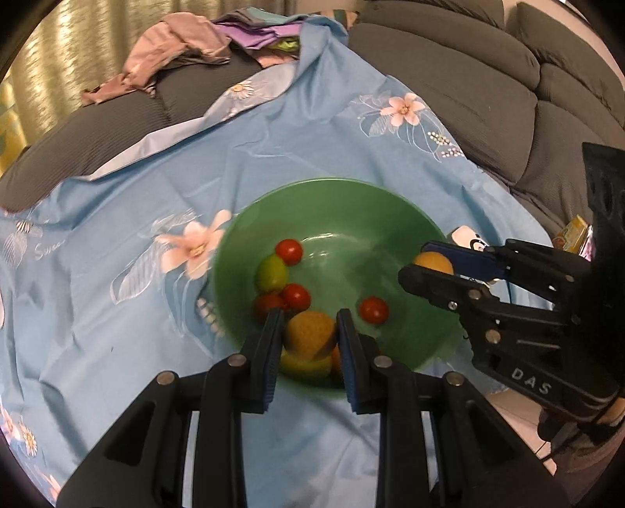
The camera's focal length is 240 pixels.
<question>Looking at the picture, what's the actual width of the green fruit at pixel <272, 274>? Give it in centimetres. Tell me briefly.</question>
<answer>Around 3.2 cm across.</answer>
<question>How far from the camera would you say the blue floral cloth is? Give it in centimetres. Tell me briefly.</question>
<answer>21.3 cm, roughly.</answer>
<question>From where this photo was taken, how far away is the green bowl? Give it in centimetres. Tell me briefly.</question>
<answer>27.2 cm or so.</answer>
